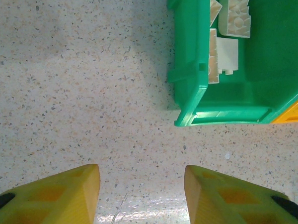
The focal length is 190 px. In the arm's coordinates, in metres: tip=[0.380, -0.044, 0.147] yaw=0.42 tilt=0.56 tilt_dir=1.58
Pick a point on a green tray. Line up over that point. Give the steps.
Green tray: pixel (188, 84)
Where the gripper would land: (114, 137)
Offset right in the image ≈ 0.065 m
Offset up in the image ≈ 0.055 m
Image right, in the arm's axes = (cos(yaw), sin(yaw)) = (cos(0.42), sin(0.42)) = (0.913, 0.408)
Image up, in the arm's axes = (-sin(yaw), cos(yaw)) = (-0.408, 0.913)
Move = offset right × image right + offset up × image up = 0.065 × (0.913, 0.408) + 0.055 × (-0.408, 0.913) = (0.037, 0.077) m
New position = tip + move = (0.380, -0.044) + (0.037, 0.077) = (0.417, 0.033) m
Distance to move = √(0.037² + 0.077²) = 0.085 m
Lined up before the move (within 0.02 m)? 0.085 ≥ 0.02, so no
